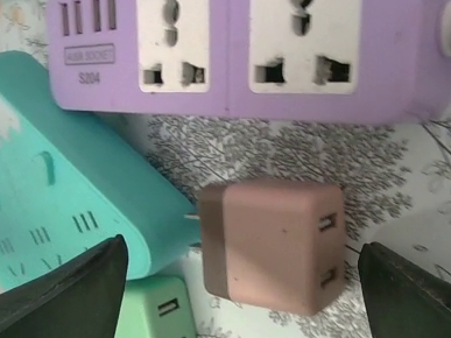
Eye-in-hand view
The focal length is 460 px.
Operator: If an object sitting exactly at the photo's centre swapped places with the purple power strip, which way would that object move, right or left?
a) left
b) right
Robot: b
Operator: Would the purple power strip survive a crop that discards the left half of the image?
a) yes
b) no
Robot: a
